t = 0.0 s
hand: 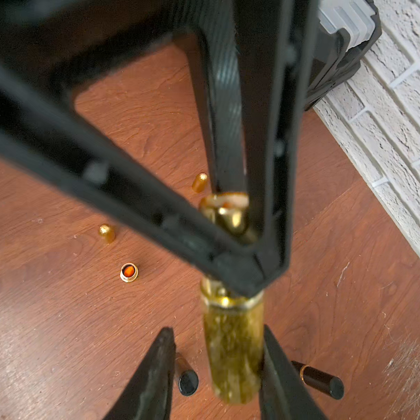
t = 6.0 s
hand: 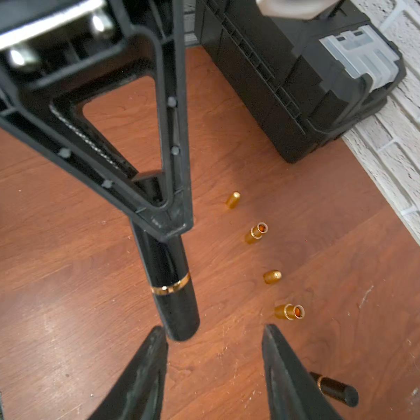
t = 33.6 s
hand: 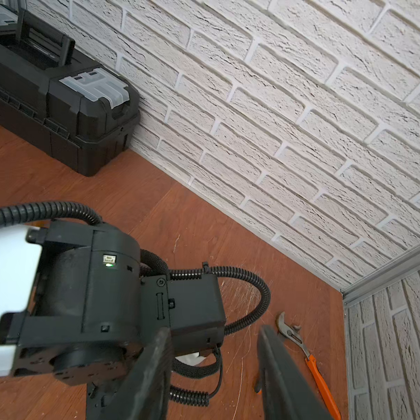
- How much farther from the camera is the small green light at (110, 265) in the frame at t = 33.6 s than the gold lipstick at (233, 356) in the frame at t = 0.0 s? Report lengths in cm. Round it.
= 8
